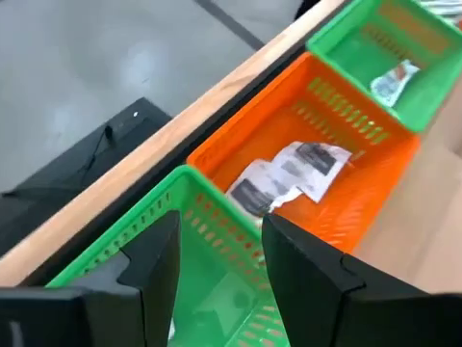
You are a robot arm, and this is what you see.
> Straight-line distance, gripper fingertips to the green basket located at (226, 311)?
128 mm.
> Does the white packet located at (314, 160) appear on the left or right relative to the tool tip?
Right.
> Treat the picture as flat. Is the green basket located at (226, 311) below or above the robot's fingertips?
Below.
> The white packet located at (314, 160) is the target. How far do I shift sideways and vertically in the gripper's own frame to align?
88 mm right and 24 mm down.
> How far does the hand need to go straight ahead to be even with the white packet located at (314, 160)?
161 mm.
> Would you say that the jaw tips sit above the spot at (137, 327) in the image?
Yes.
